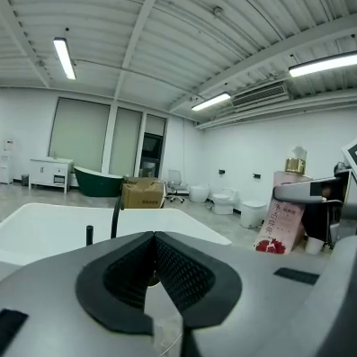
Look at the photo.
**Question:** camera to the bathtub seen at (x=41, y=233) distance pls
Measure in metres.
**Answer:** I'd estimate 0.690m.

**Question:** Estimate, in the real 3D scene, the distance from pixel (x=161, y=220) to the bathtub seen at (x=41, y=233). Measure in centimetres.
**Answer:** 107.4cm

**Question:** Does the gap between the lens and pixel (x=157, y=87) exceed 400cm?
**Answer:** no

